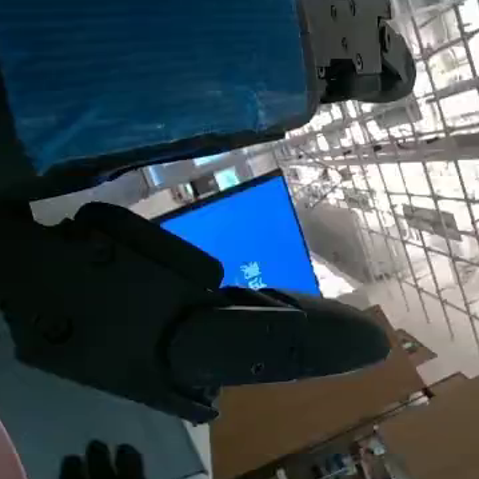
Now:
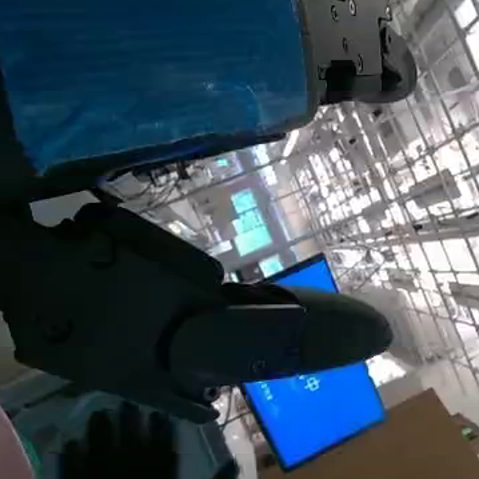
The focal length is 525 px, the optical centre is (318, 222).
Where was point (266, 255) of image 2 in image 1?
[222, 167]
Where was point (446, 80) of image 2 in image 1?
out of view
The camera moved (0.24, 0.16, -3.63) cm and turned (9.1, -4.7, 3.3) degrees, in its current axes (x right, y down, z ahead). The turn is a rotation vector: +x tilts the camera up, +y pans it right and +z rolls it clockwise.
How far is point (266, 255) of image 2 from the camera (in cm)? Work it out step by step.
In image 1: (222, 167)
Lens distortion: small
With the camera's turn undone = (222, 167) rotated by (-9.1, 4.7, -3.3) degrees = (266, 255)
Parallax in x = 266 - 266 = 0 px, too small to triangulate
Depth: about 552.5 cm
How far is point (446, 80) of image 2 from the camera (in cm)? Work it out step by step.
In image 1: out of view, so can't triangulate
Depth: about 426.0 cm
